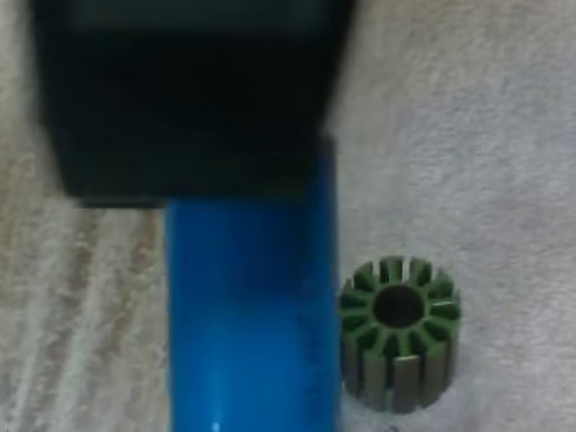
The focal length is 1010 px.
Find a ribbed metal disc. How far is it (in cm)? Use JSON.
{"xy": [401, 306], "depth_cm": 33.4}
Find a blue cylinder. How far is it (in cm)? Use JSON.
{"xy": [252, 262], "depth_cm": 8.7}
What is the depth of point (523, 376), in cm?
35.4
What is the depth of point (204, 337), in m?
0.088
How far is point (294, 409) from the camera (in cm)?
8.7
